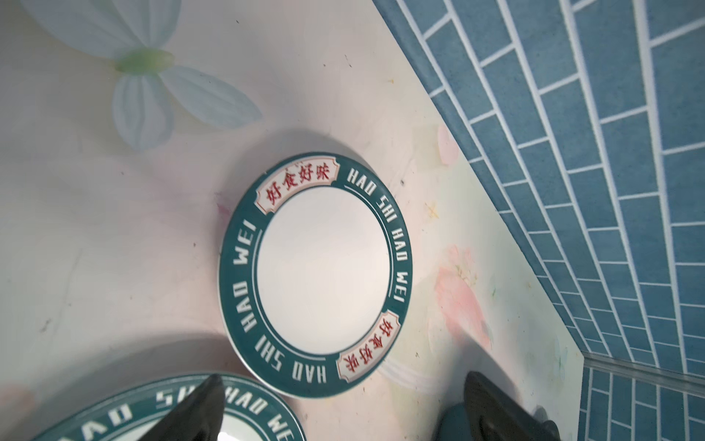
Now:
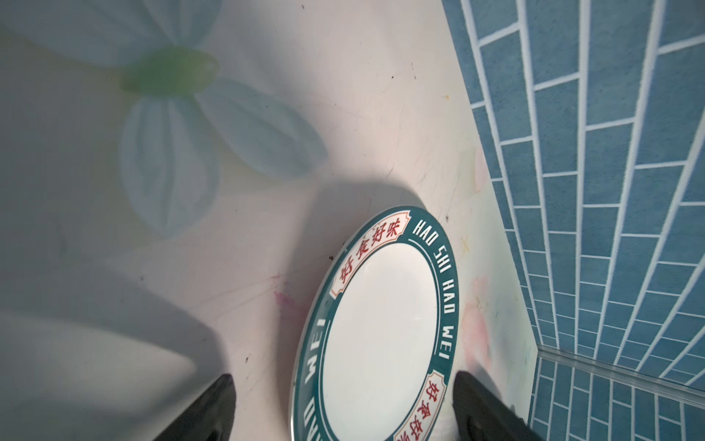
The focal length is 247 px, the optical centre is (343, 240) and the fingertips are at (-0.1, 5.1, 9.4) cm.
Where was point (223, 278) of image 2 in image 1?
[175, 185]
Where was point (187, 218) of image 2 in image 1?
[152, 143]
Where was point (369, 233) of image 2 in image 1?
[293, 168]
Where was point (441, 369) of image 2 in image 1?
[395, 309]
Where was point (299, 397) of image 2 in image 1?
[225, 271]
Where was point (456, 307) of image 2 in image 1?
[408, 255]
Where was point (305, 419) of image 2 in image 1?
[234, 292]
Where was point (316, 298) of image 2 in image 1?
[239, 202]
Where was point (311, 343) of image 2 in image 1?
[238, 236]
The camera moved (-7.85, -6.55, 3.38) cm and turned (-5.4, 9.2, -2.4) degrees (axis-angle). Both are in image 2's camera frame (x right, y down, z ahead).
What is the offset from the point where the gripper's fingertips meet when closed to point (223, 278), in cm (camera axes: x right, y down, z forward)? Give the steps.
Same point in image 1: (175, 185)
Lens distortion: small
Without the rotation = (175, 185) rotated by (5.4, -9.2, 2.4) degrees = (106, 141)
Shift in y = 141 - 278 = -137 px
Pixels from centre = 141 - 240 = -99 px
Depth = (focal length * move down - pixels from centre * move ahead) / shift = (247 * (-6.55) - (-99) * 3.38) / (-137) = (-1617.85 - (-334.62)) / (-137) = -1283.23 / (-137) = 9.4 cm
Right of the camera = (x - centre x) * depth / focal length = (223 - 343) * 9.4 / 247 = -4.6 cm
Down from the camera = (y - centre y) * depth / focal length = (278 - 240) * 9.4 / 247 = 1.4 cm
From the fingertips = (right, down, depth) - fingertips = (-4.6, 1.4, 9.4) - (-0.1, 5.1, 9.4) = (-4.5, -3.7, 0.0) cm
Between the fingers? no
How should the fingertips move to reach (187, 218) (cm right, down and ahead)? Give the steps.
Same point in image 1: (152, 143)
Lens distortion: small
Without the rotation = (152, 143) rotated by (5.4, -9.2, 2.4) degrees = (72, 86)
Shift in y = 86 - 218 = -132 px
Pixels from centre = 86 - 240 = -154 px
Depth = (focal length * move down - pixels from centre * move ahead) / shift = (247 * (-6.55) - (-154) * 3.38) / (-132) = (-1617.85 - (-520.52)) / (-132) = -1097.33 / (-132) = 8.3 cm
Right of the camera = (x - centre x) * depth / focal length = (187 - 343) * 8.3 / 247 = -5.2 cm
Down from the camera = (y - centre y) * depth / focal length = (218 - 240) * 8.3 / 247 = -0.7 cm
From the fingertips = (right, down, depth) - fingertips = (-5.2, -0.7, 8.3) - (-0.1, 5.1, 9.4) = (-5.1, -5.8, -1.1) cm
Between the fingers? no
